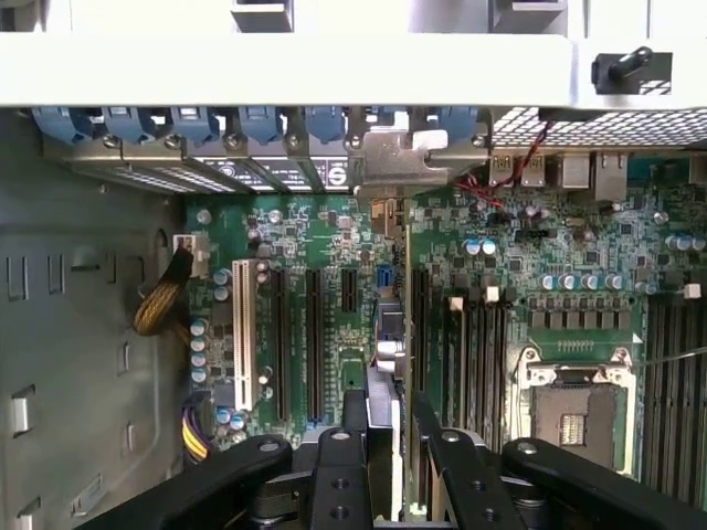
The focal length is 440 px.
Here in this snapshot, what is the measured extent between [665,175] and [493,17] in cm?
13.7

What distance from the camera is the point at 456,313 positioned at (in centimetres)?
24.9

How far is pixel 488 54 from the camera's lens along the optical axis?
102 mm

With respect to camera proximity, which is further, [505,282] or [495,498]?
[505,282]

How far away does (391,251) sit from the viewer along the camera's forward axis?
0.842ft

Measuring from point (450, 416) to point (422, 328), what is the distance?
0.058 meters

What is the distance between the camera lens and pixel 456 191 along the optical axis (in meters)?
0.254

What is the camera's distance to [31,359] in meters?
0.141

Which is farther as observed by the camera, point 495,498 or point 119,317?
point 119,317

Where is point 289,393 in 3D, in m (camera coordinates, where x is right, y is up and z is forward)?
(-0.037, -0.073, 0.258)

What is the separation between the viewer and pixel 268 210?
0.255 m

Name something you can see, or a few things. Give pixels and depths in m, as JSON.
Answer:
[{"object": "gpu", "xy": [394, 332], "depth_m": 0.145}, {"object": "green motherboard", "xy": [322, 232], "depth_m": 0.256}]

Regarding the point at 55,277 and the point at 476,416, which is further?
the point at 476,416

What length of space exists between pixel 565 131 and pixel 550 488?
0.153m

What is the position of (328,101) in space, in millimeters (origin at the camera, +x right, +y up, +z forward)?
(-6, 40, 102)

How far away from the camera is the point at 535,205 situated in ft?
0.832

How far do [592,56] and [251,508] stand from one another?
5.13 inches

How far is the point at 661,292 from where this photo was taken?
0.257 metres
